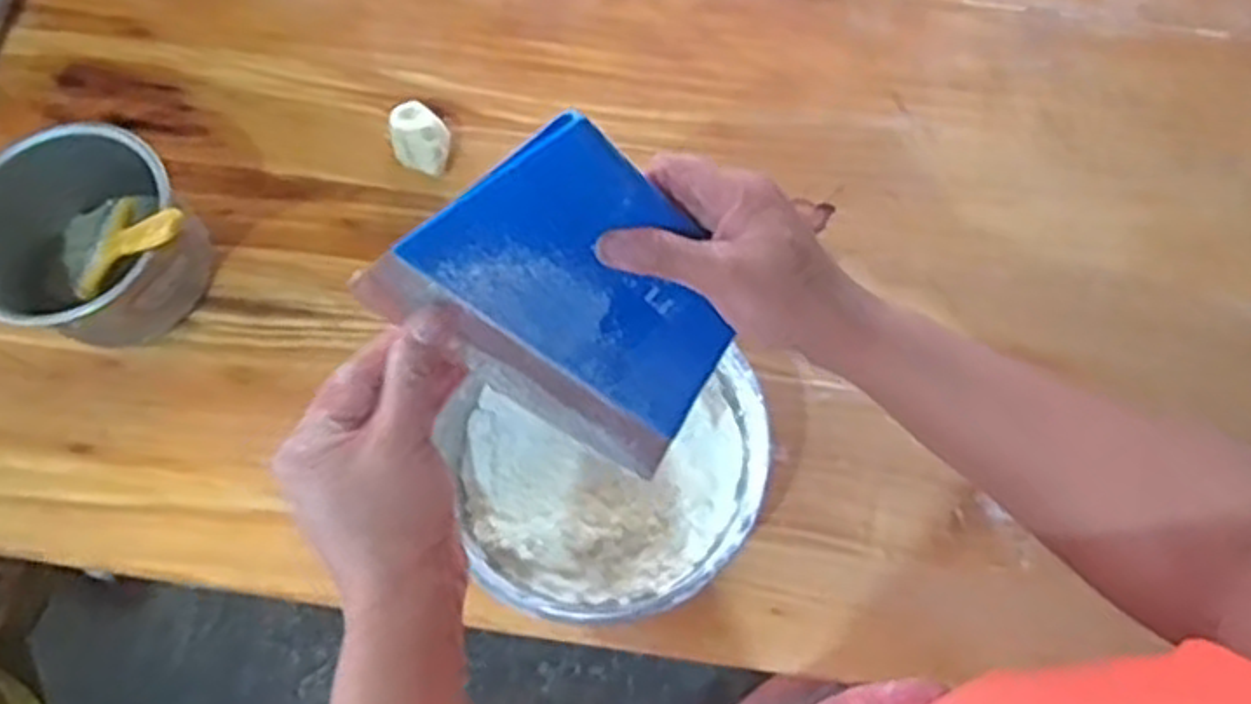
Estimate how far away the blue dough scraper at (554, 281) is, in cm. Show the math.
Endpoints: (396, 241), (684, 424)
Actual span ≈ 16.3 cm
Apparent span = √((684 − 396)² + (424 − 241)²) = 341 px
Focal length ≈ 1040 px
Distance from the camera = focal length × actual span ÷ apparent span = 1040 × 16.3 ÷ 341 = 49.7 cm
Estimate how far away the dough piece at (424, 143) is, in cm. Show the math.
Endpoints: (420, 101), (420, 174)
Actual span ≈ 5.3 cm
Apparent span = 174 − 101 = 73 px
Distance from the camera = focal length × actual span ÷ apparent span = 1040 × 5.3 ÷ 73 = 75.5 cm
